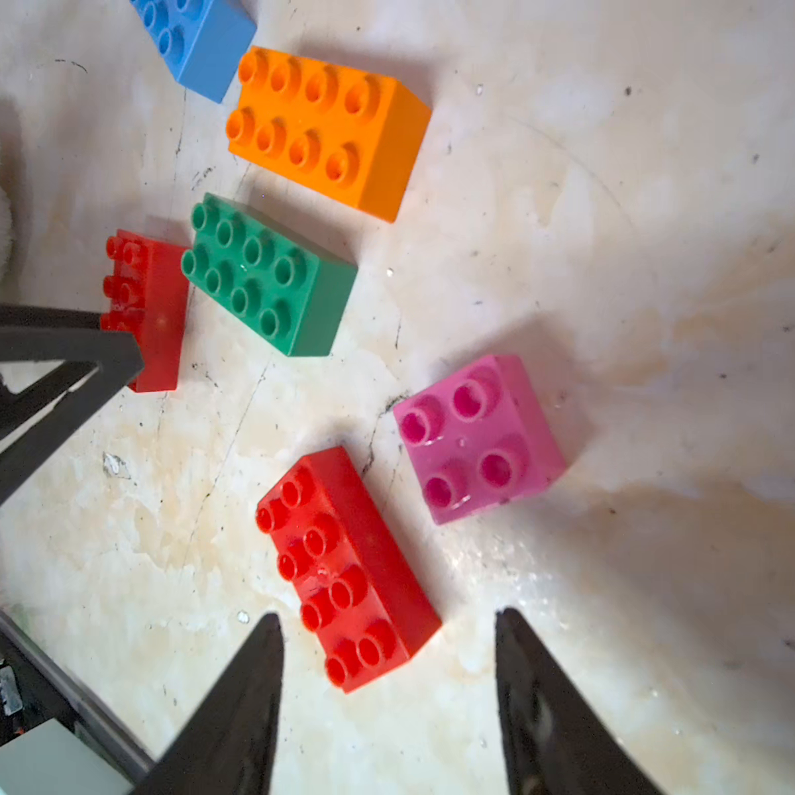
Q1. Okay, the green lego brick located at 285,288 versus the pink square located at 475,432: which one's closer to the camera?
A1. The pink square

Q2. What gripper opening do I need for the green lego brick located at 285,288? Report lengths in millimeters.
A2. 30 millimeters

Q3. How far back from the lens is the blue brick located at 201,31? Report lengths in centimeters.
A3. 16.5 centimeters

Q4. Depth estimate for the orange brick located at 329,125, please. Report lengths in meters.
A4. 0.132 meters

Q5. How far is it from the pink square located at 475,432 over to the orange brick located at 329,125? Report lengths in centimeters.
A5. 9.4 centimeters

